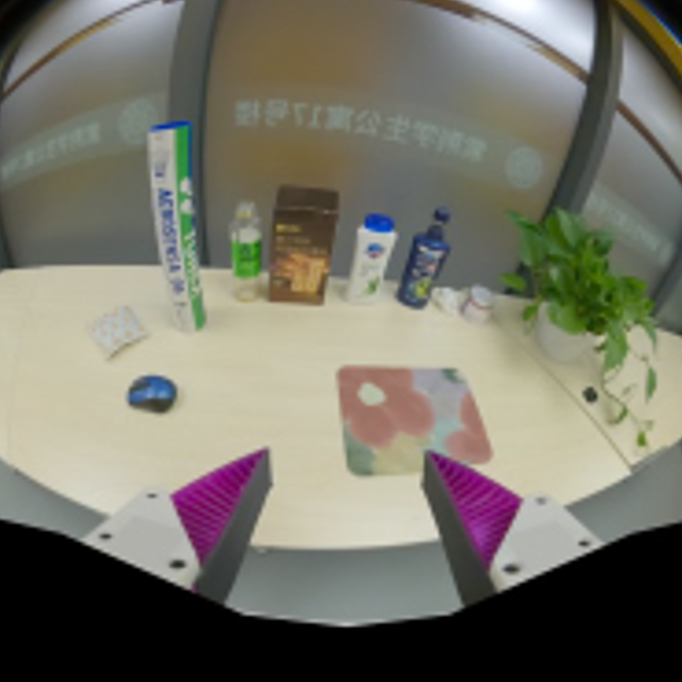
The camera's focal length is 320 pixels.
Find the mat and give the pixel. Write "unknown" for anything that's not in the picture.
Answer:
(414, 414)
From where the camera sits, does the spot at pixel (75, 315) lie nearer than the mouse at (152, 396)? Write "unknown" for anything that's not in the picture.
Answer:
No
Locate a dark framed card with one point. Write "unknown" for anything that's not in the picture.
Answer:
unknown
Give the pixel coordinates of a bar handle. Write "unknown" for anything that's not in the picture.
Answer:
unknown
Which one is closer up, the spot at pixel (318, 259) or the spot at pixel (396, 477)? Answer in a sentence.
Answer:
The spot at pixel (396, 477) is the nearer one.
